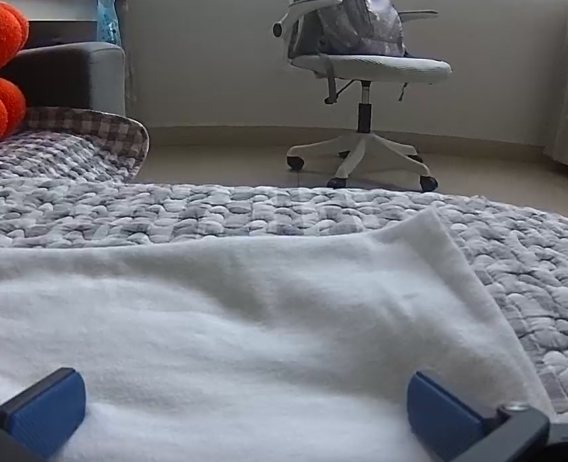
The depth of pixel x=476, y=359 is 148 mm.
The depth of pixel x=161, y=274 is 221 mm.
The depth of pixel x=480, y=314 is 166 mm.
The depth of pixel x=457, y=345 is 155 mm.
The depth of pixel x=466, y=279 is 185 mm.
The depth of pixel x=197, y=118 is 2285 mm.
